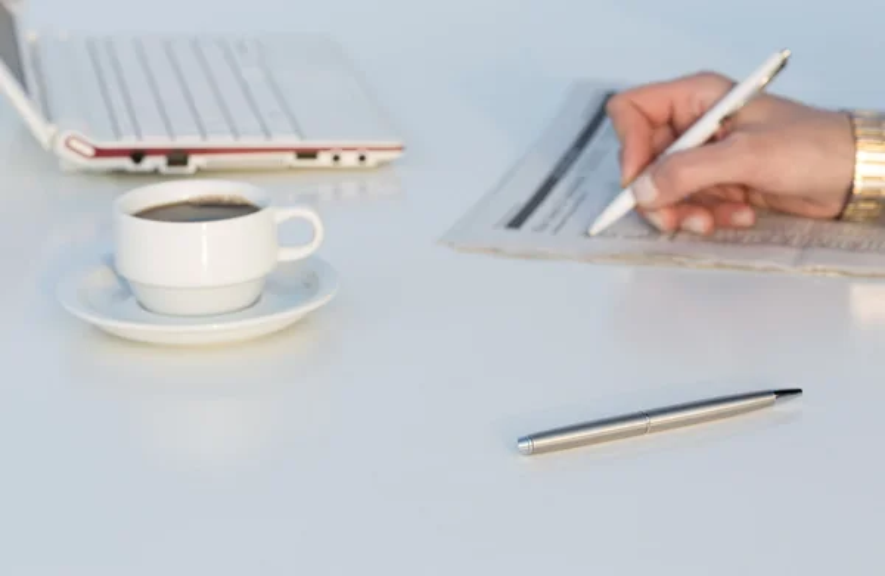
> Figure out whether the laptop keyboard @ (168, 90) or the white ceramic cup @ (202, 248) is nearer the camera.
white ceramic cup
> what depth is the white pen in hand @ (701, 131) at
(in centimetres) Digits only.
121.0
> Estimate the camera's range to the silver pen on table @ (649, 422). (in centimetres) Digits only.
91.1
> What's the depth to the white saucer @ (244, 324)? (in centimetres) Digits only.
96.2
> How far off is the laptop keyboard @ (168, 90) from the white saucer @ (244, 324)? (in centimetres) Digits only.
42.3
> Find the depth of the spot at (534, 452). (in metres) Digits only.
0.892
